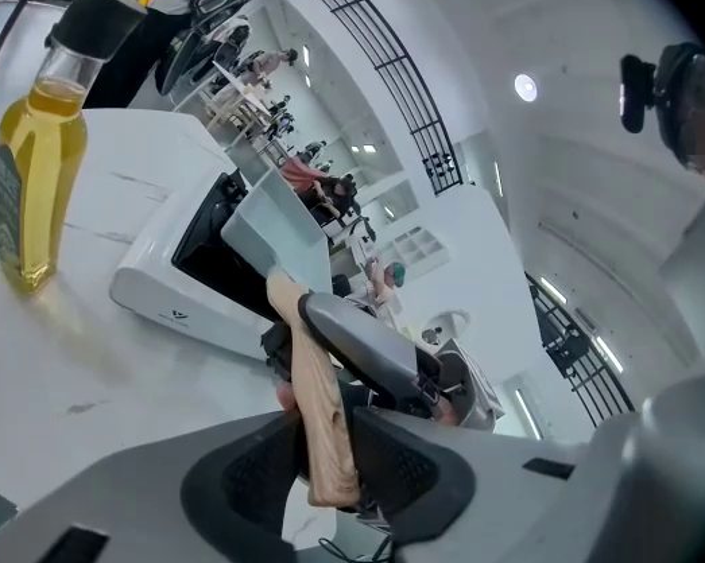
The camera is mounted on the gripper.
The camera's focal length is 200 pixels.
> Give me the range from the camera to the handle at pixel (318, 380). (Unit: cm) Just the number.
9
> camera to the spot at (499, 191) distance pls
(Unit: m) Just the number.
4.66
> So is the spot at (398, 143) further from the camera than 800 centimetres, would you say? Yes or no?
No
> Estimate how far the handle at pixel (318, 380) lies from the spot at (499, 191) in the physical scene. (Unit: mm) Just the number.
6484
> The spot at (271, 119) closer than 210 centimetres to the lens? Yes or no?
No
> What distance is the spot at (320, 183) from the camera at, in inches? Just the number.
108
